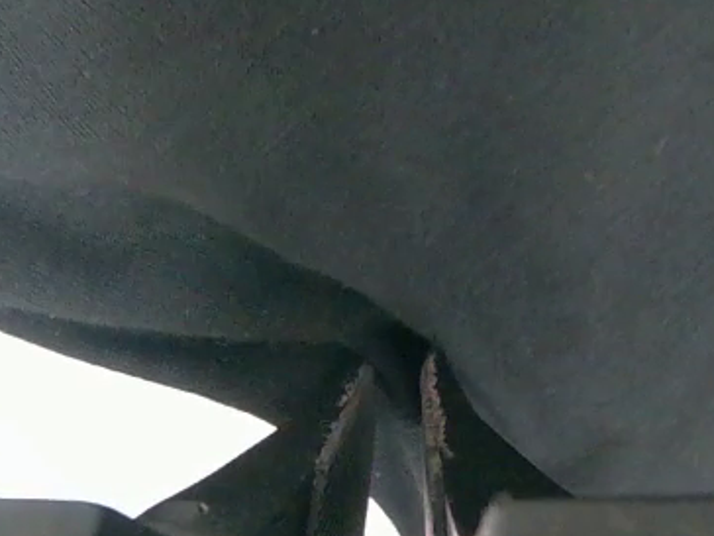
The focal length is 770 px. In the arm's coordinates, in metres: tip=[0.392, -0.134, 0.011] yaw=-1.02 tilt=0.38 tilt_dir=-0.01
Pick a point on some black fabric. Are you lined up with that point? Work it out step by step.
Black fabric: pixel (585, 89)
Where the gripper would land: (394, 356)
Error right in the picture ~ 0.032 m
Error up in the picture ~ 0.052 m
Picture right, in the arm's axes = (cos(yaw), sin(yaw)) = (cos(-1.02), sin(-1.02)) = (0.523, -0.852)
Picture up, in the arm's axes = (-sin(yaw), cos(yaw)) = (0.852, 0.523)
Move = error right * picture right + error up * picture up = 0.032 * (0.523, -0.852) + 0.052 * (0.852, 0.523) = (0.061, 0.000) m
New position = tip + move = (0.392, -0.134) + (0.061, 0.000) = (0.453, -0.134) m
Distance to move = sqrt(0.061**2 + 0.000**2) = 0.061 m
Lined up (within 0.02 m)? 0.061 >= 0.02, so no
